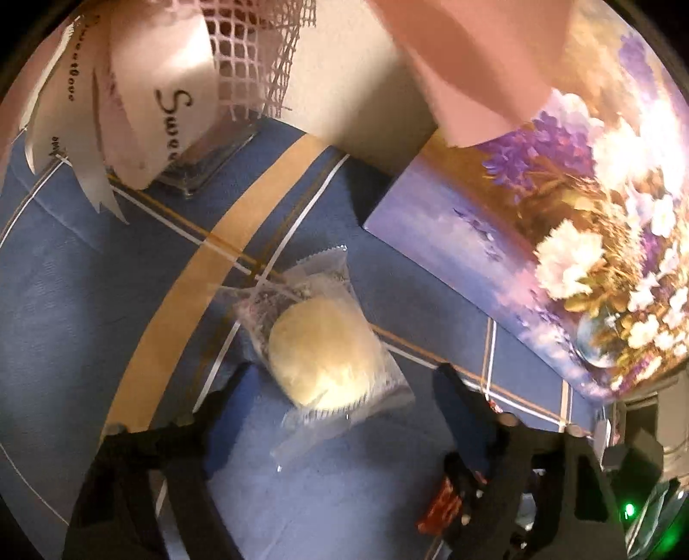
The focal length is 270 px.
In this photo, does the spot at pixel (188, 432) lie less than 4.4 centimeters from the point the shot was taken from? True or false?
false

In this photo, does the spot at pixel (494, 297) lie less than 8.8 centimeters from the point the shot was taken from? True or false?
false

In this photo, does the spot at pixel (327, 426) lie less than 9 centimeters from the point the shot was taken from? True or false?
false

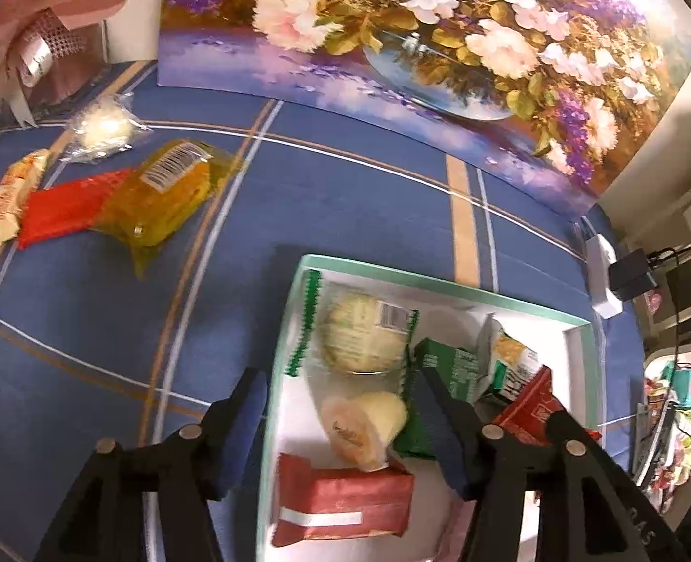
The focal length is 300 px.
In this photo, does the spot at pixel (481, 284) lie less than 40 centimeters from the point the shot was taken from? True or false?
true

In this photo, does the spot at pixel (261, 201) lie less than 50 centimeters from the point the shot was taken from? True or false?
true

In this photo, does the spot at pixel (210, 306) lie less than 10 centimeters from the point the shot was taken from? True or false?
false

